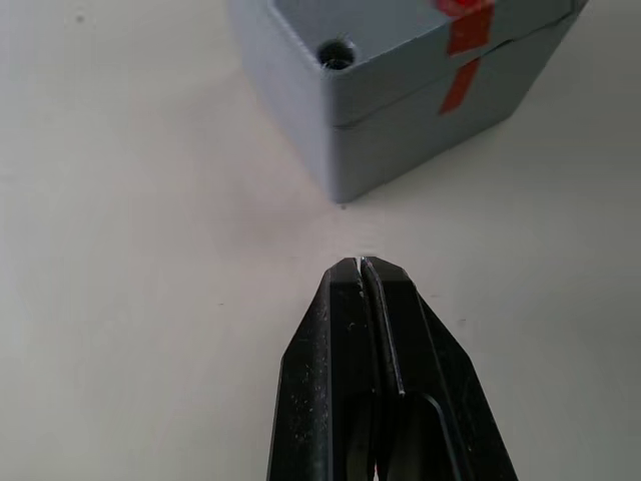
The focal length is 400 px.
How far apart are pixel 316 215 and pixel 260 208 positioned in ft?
0.06

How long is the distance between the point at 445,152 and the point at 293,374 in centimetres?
10.1

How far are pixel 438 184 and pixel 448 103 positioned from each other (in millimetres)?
29

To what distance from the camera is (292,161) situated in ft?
0.44

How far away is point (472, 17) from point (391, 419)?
0.08 m

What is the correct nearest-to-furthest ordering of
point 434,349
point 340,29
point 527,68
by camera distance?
point 434,349 < point 340,29 < point 527,68

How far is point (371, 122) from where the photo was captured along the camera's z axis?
0.10m

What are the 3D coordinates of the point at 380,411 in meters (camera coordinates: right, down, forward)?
(0.009, 0.026, 0.061)

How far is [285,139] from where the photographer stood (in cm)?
13.7

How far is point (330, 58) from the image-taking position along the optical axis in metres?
0.08

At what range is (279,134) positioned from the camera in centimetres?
13.8

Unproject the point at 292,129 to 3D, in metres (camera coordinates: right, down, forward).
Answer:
(-0.009, -0.035, 0.124)

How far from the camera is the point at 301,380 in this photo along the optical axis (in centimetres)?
6.0

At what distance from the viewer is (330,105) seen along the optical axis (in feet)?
0.29

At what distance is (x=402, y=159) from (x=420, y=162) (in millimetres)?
12

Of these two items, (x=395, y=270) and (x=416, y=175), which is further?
(x=416, y=175)

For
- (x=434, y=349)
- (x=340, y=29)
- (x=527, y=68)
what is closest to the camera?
(x=434, y=349)

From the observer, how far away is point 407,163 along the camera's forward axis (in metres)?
0.13

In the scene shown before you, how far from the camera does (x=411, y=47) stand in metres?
0.08

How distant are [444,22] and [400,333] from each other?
0.07 meters

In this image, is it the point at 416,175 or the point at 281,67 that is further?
the point at 416,175

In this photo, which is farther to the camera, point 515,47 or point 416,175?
point 416,175

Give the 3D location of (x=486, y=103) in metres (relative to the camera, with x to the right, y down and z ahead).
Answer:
(0.049, -0.041, 0.118)
